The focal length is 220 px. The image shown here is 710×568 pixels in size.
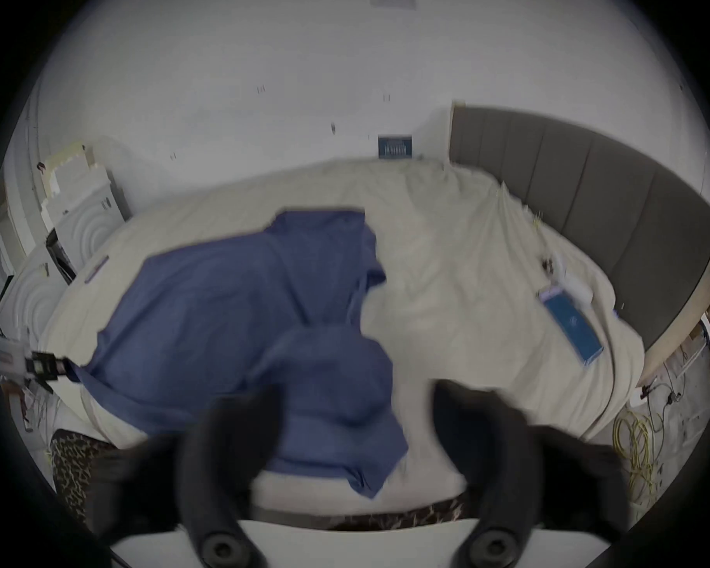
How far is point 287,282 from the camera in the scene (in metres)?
0.33

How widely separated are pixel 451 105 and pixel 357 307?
1.20 m

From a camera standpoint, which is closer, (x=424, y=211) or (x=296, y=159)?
(x=424, y=211)

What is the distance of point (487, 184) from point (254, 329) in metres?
0.72

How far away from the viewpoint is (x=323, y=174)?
2.335 ft

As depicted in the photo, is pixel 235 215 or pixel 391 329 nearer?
pixel 391 329

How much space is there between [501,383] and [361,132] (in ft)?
3.82

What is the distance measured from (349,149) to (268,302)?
101.5 centimetres

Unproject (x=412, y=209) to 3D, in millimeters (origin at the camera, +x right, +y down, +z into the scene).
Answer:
(131, -171, 475)

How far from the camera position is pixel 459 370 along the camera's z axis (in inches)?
8.90

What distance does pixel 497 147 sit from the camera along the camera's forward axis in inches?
21.30

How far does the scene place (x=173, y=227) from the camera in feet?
1.81

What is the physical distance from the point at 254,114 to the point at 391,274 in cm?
113.1

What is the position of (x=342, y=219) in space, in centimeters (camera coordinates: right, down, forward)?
(-2.4, -12.6, 42.2)

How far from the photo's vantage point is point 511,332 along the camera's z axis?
248mm

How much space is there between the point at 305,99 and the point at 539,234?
1.11 m

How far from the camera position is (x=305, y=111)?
2.803ft

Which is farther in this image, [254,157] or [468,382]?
[254,157]

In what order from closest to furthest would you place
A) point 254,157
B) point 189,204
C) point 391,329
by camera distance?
point 391,329 < point 189,204 < point 254,157

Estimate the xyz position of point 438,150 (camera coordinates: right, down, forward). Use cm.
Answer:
(45.1, -72.9, 100.7)

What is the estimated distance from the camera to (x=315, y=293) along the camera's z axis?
315 millimetres

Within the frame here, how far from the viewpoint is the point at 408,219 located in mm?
445

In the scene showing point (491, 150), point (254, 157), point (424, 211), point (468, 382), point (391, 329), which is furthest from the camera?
point (254, 157)
